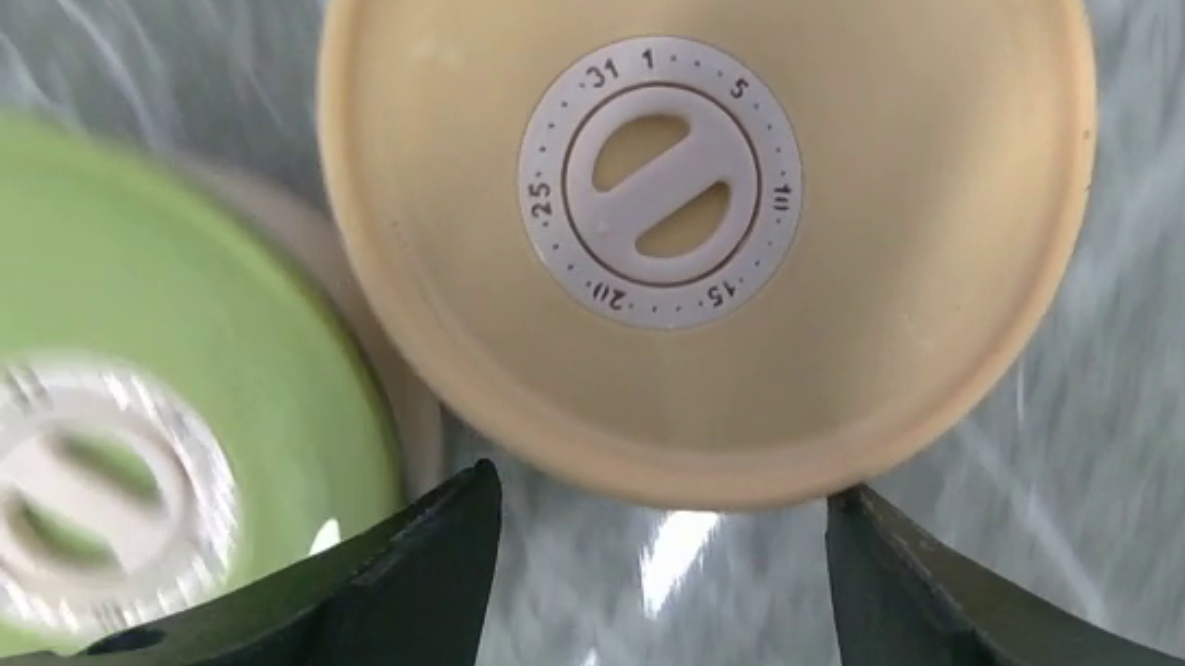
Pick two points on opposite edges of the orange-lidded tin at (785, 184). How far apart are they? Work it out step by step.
True size ≈ 10.7 cm
Edge pixels: (330, 184), (1085, 184)
Size in the image = 1085 - 330 = 755 px
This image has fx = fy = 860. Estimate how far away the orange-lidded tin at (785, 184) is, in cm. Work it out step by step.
Distance = focal length * true size / size in the image = 860 * 10.7 / 755 = 12.2 cm
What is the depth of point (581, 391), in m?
0.122
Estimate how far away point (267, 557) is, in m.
0.128
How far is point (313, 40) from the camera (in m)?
0.178
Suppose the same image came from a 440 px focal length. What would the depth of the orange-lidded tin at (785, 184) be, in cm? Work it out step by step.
Distance = focal length * true size / size in the image = 440 * 10.7 / 755 = 6.2 cm
